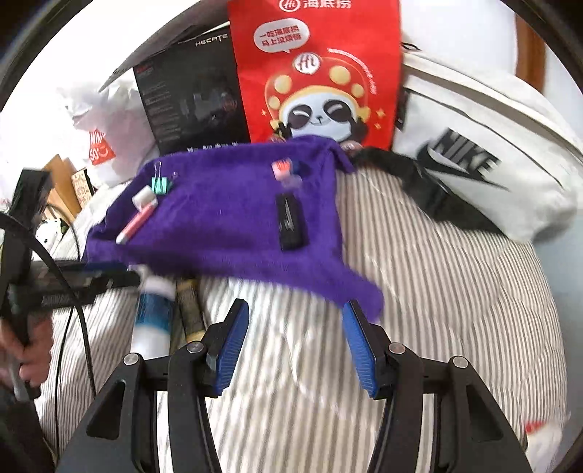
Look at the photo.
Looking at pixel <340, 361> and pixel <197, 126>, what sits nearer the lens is pixel <340, 361>.
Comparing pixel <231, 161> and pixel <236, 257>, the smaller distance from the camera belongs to pixel <236, 257>.
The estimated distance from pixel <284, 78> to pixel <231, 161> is 151 millimeters.
